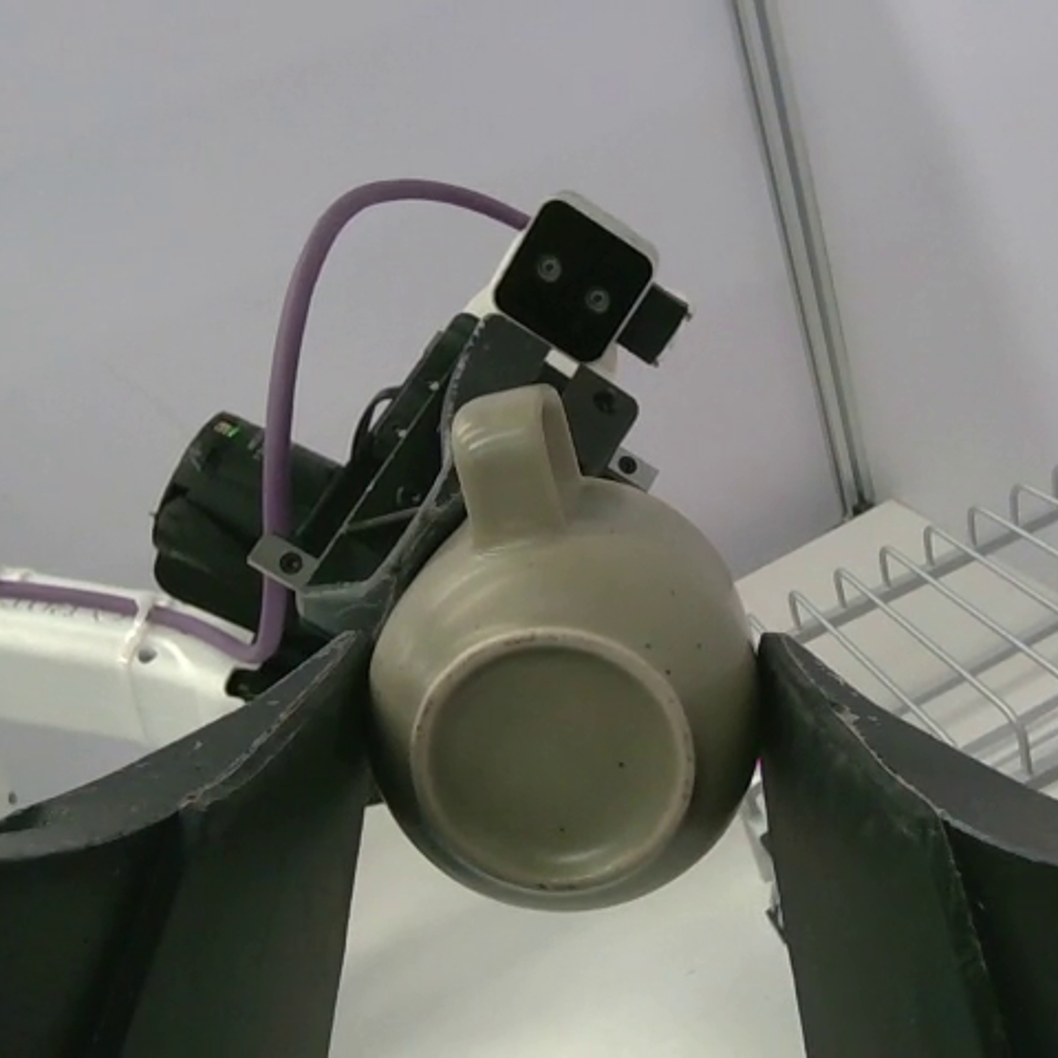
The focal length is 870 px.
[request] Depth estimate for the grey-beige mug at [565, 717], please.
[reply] About 115 mm.
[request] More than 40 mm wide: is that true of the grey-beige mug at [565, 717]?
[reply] Yes.
